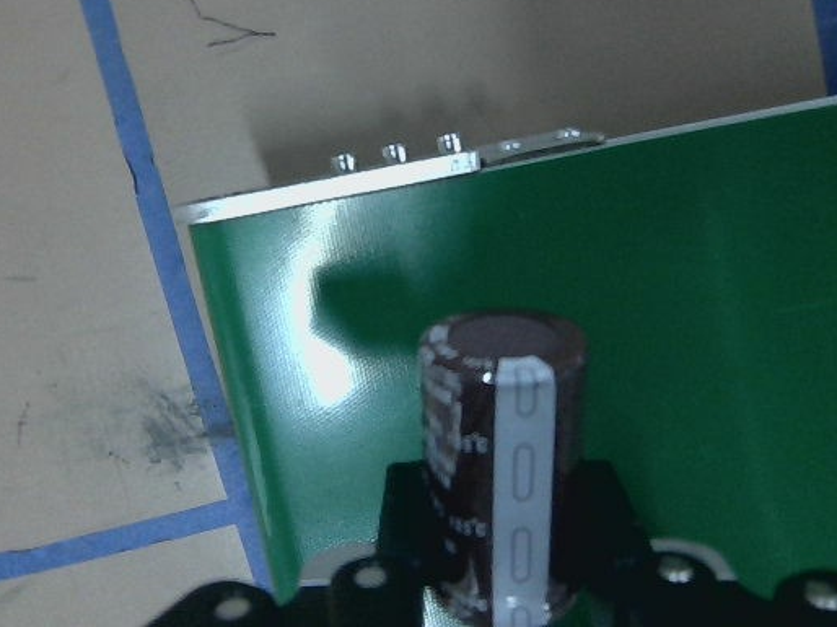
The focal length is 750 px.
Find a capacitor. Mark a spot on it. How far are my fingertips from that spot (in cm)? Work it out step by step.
Where the fingertips would meet: pixel (497, 509), depth: about 16.0 cm
Capacitor: pixel (502, 373), depth: about 12.9 cm
Forward = object depth - fingertip depth = 12.9 - 16.0 = -3.1 cm
Right of the fingertips: about -0.1 cm
Down from the fingertips: about -3.5 cm
Straight-line distance = sqrt(forward^2 + right^2 + down^2) = sqrt((-3.1)^2 + (-0.1)^2 + (-3.5)^2) = 4.7 cm
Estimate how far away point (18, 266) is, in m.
0.271
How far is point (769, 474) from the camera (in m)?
0.211
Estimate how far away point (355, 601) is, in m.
0.107
